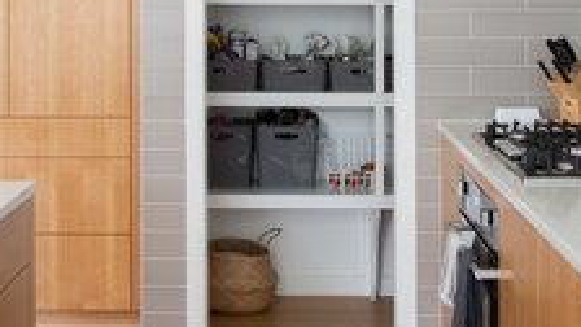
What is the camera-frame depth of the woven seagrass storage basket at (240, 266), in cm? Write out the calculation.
Edges: (245, 237), (245, 316)
Physical span parallel to the image plane ≈ 30.9 cm
Apparent span = 316 - 237 = 79 px
Focal length ≈ 1170 px
Depth = focal length × physical span / apparent span = 1170 × 30.9 / 79 = 457.6 cm
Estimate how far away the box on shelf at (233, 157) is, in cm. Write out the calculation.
Edges: (230, 115), (230, 192)
Physical span parallel to the image plane ≈ 29.7 cm
Apparent span = 192 - 115 = 77 px
Depth = focal length × physical span / apparent span = 1170 × 29.7 / 77 = 451.3 cm
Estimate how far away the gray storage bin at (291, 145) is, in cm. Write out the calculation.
Edges: (286, 110), (286, 192)
Physical span parallel to the image plane ≈ 31.9 cm
Apparent span = 192 - 110 = 82 px
Depth = focal length × physical span / apparent span = 1170 × 31.9 / 82 = 455.2 cm
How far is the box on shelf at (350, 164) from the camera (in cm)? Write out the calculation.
Edges: (350, 134), (350, 195)
Physical span parallel to the image plane ≈ 24.9 cm
Apparent span = 195 - 134 = 61 px
Depth = focal length × physical span / apparent span = 1170 × 24.9 / 61 = 477.6 cm
